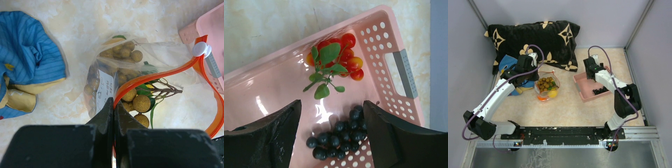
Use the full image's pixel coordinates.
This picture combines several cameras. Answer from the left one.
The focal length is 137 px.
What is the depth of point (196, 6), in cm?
37.4
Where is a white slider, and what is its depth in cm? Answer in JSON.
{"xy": [202, 49], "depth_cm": 12.5}
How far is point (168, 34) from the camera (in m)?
0.370
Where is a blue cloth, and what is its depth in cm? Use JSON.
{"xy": [27, 52], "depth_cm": 28.1}
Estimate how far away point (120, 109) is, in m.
0.110
